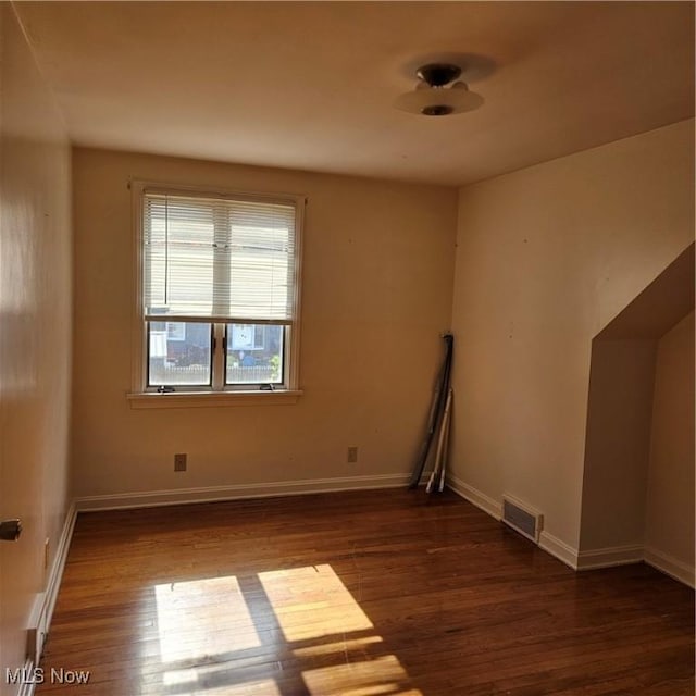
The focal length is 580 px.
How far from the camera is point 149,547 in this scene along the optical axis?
3.24m

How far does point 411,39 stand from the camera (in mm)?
1870

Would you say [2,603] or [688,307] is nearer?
[2,603]

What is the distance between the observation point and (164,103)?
2592 millimetres

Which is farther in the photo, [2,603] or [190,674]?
[190,674]

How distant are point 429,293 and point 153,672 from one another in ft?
10.0

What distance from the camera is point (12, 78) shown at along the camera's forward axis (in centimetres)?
172

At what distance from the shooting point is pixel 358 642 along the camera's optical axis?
243cm

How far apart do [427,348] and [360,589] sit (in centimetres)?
204

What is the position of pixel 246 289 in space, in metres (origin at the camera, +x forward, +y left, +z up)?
(3.92, 0.69, 0.40)

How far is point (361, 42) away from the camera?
1.91 meters

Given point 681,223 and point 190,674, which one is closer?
point 190,674

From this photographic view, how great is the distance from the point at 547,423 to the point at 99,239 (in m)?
2.96

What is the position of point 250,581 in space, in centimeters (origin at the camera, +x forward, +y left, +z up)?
(290, 49, -118)

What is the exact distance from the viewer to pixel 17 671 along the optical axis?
185 centimetres

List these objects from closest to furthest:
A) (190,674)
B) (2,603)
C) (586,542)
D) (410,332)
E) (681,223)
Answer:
(2,603) < (190,674) < (681,223) < (586,542) < (410,332)

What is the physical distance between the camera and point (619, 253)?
2912 mm

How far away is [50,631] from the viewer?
94.3 inches

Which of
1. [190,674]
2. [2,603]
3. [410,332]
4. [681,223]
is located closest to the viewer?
[2,603]

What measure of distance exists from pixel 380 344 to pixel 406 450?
0.86 meters

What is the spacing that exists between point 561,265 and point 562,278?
76 millimetres

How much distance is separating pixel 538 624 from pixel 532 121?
7.55ft

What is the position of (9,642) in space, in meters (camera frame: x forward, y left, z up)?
(1.71, 1.01, -0.88)
